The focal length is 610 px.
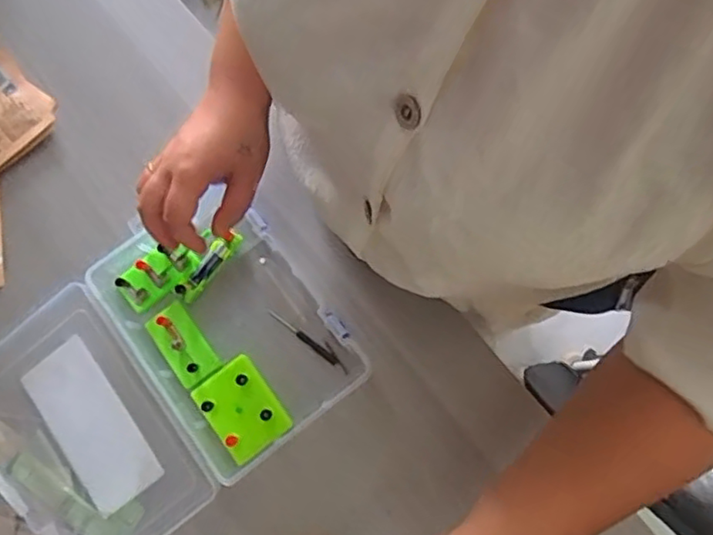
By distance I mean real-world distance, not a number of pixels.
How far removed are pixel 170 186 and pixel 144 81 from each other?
0.794ft

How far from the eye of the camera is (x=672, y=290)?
1.073 feet

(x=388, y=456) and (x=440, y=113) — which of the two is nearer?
(x=440, y=113)

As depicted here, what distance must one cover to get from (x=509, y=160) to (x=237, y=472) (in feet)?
1.225

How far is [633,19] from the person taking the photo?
197 millimetres

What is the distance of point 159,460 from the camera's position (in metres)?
0.535

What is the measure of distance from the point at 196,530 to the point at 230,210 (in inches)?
11.62

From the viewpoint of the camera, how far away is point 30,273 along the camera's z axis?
0.601m

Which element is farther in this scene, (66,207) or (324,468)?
(66,207)

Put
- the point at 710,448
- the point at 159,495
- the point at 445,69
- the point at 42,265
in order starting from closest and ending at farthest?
the point at 445,69
the point at 710,448
the point at 159,495
the point at 42,265

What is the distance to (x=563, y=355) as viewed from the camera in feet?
4.294

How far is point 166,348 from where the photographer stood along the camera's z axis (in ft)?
1.858

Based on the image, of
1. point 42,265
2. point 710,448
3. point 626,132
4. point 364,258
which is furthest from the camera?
point 42,265

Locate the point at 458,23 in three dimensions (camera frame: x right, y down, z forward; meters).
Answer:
(0.039, -0.094, 0.230)

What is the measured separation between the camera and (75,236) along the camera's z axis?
61.7cm

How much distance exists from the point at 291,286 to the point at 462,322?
165 mm

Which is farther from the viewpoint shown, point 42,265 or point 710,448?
point 42,265

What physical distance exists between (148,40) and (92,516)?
0.470 m

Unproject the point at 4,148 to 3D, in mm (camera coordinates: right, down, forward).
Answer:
(-345, -117, 606)

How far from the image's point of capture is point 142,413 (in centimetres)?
54.7

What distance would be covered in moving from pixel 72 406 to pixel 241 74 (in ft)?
1.083

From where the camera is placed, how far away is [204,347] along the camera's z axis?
56.5cm

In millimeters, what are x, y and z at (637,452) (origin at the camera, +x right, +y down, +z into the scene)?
(163, 107, 351)
